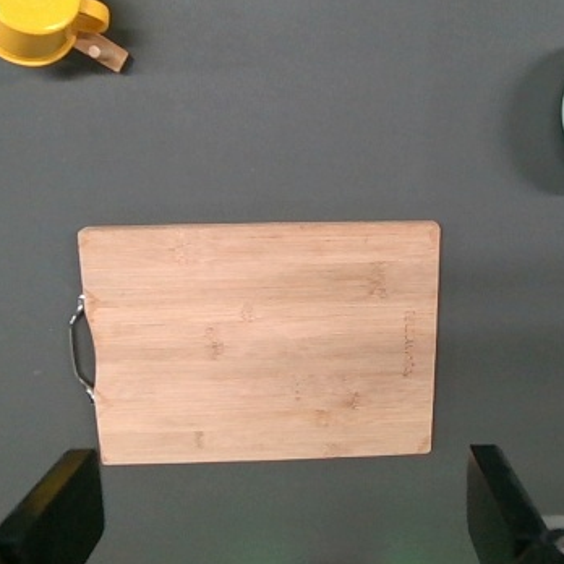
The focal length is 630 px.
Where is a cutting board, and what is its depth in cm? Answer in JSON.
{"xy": [256, 339], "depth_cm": 60.3}
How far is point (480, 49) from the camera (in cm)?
56.4
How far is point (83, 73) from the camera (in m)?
0.547
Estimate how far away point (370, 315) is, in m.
0.601
